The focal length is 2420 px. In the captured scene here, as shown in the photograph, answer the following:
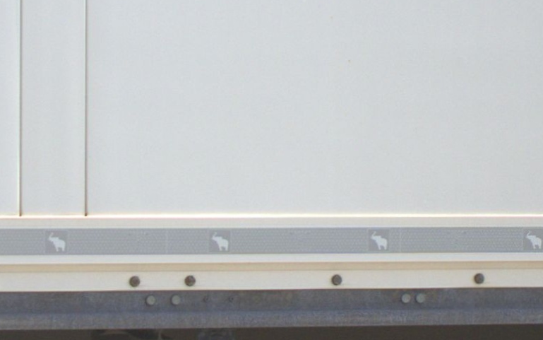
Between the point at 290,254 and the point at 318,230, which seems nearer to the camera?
the point at 290,254

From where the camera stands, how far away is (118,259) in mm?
4690

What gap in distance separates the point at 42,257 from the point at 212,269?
1.11ft

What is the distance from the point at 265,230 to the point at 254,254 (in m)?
0.35

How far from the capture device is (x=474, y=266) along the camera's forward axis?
4.84m

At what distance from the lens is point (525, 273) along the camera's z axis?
4826 millimetres

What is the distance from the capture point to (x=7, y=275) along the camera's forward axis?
15.2 feet

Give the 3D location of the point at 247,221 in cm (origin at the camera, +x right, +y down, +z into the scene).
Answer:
(-5, 11, 507)

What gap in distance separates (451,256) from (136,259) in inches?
24.8

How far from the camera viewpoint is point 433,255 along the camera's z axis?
479 centimetres

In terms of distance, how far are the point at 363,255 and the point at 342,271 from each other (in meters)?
0.06

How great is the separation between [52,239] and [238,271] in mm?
463

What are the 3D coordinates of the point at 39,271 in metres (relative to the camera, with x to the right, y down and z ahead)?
(-0.44, 0.19, 4.62)

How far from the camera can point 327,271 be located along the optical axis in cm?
475

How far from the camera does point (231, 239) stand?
5.03 m

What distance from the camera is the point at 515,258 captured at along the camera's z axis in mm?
4848

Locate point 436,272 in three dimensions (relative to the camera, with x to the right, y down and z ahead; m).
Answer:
(0.32, 0.20, 4.78)

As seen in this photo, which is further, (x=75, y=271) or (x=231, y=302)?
(x=231, y=302)

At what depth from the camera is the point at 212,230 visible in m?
5.02

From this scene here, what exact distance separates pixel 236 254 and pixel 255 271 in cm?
6

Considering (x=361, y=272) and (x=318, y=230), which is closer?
(x=361, y=272)
